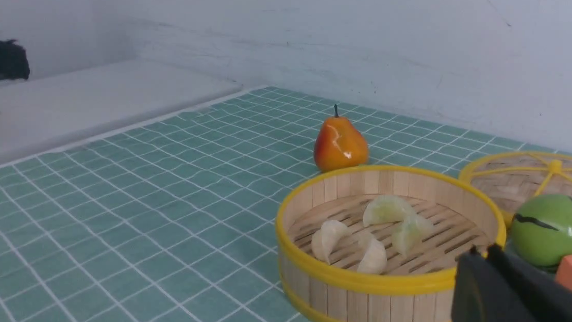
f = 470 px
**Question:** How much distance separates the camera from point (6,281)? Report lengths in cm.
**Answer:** 52.7 centimeters.

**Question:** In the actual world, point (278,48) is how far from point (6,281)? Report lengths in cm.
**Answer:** 74.4 centimeters.

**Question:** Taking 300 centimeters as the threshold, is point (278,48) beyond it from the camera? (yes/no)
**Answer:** No.

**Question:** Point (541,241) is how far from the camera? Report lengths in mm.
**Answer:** 441 millimeters.

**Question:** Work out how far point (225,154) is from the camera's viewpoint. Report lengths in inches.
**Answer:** 32.5 inches.

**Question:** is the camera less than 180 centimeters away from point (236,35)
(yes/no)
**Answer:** Yes.

